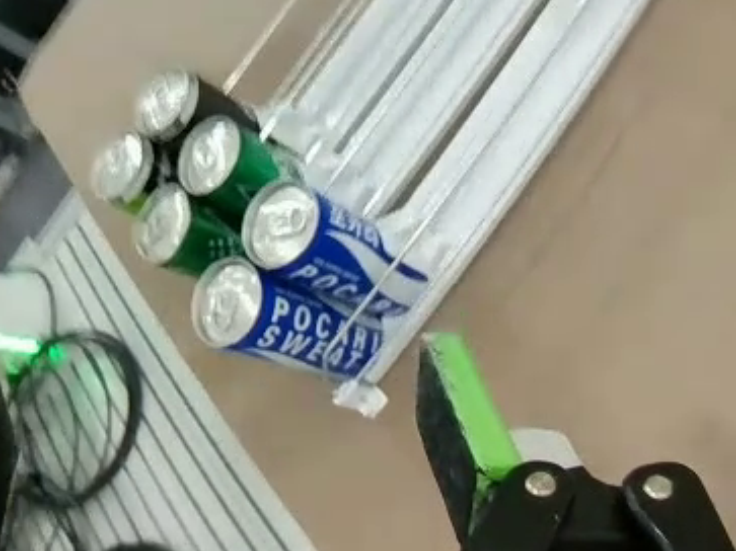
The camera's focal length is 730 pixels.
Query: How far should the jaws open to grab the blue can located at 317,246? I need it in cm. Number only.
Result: 5.3
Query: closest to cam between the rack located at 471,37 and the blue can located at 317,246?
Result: blue can
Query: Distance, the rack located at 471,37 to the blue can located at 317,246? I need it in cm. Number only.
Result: 23.9
